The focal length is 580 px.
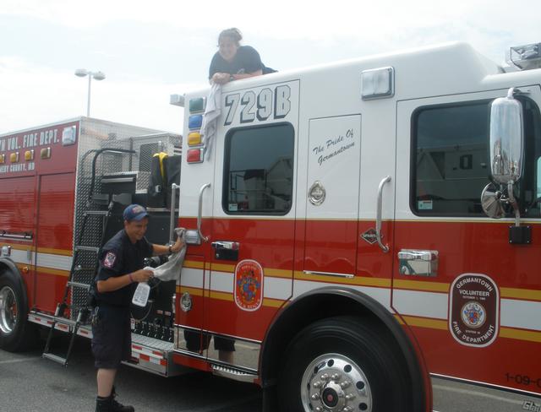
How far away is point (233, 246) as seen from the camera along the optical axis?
4.60m

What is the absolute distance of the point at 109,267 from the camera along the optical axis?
4.56 meters

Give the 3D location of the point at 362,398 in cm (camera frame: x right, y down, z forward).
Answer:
(59, 124, 374)

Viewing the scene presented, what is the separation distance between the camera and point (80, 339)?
8.13m

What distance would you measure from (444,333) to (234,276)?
1731 mm

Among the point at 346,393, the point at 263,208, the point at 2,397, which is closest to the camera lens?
the point at 346,393

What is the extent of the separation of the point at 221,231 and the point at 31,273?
11.1ft

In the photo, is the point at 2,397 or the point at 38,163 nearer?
the point at 2,397

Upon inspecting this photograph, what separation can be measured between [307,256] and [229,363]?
3.73ft

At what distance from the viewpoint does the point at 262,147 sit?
180 inches

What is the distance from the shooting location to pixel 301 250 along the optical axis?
4.21 m

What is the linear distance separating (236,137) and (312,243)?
1183mm

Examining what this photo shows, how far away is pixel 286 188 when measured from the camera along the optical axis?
173 inches

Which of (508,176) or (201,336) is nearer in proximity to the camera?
(508,176)

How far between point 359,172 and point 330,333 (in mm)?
1116

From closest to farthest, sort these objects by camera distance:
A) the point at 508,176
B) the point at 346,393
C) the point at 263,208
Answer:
1. the point at 508,176
2. the point at 346,393
3. the point at 263,208

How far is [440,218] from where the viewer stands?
360 centimetres

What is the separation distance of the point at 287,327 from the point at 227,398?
6.00 ft

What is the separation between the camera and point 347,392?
3.80 meters

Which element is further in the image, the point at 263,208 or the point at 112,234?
the point at 112,234

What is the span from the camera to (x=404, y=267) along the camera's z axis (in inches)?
145

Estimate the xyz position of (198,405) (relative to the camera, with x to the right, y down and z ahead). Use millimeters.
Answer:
(-671, 1856, 5406)

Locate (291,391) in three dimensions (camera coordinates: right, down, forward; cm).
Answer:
(15, 132, 414)
